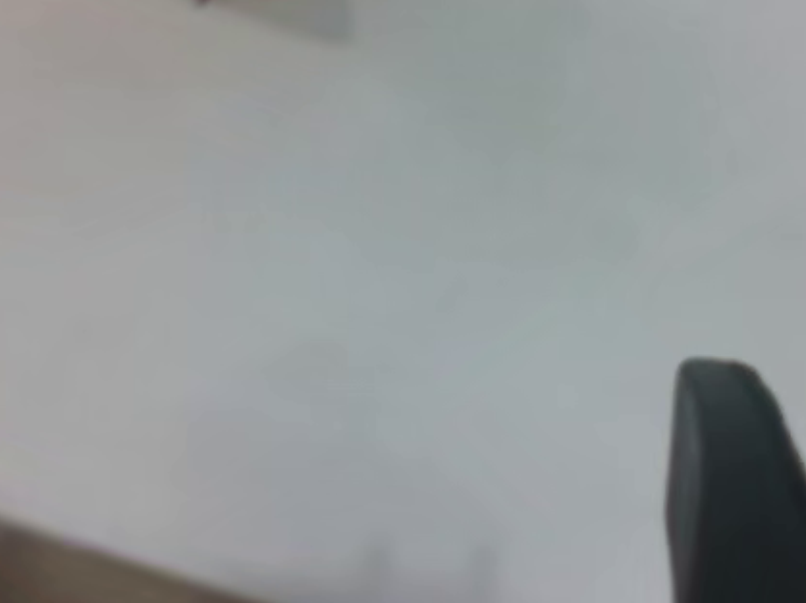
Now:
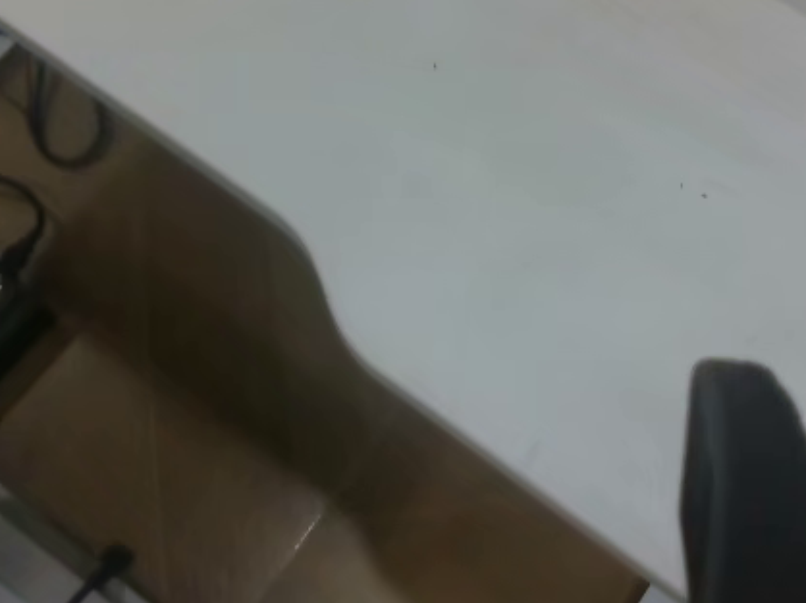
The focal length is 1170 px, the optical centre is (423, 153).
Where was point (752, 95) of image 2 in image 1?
[257, 129]
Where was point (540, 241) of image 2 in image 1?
[77, 334]
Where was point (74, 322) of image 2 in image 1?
out of view
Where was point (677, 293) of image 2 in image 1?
[222, 346]
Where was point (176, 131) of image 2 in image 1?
out of view
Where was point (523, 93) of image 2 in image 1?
[27, 184]
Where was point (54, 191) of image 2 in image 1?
out of view
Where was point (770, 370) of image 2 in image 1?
[320, 393]
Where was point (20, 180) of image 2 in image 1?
out of view
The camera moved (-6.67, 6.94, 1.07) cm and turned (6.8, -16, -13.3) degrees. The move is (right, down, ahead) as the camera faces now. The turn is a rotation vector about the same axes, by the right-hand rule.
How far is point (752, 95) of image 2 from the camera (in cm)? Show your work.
Match in image 1: (257, 129)
Lens distortion: small
Corrected for the turn = (257, 129) rotated by (-6.8, 16, 13.3) degrees = (577, 268)
Disparity in x = 577 - 752 = -175 px
Pixels from centre = 577 - 423 = 154 px
Depth = (focal length * move right - pixels from centre * move ahead) / disparity = (1170 * (-6.67) - 154 * 1.07) / (-175) = (-7803.9 - 164.78) / (-175) = -7968.68 / (-175) = 45.5 cm
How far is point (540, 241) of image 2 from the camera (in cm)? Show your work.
Match in image 1: (77, 334)
Lens distortion: small
Corrected for the turn = (77, 334) rotated by (-6.8, 16, 13.3) degrees = (360, 421)
Disparity in x = 360 - 540 = -180 px
Pixels from centre = 360 - 423 = -63 px
Depth = (focal length * move right - pixels from centre * move ahead) / disparity = (1170 * (-6.67) - (-63) * 1.07) / (-180) = (-7803.9 - (-67.41)) / (-180) = -7736.49 / (-180) = 43.0 cm
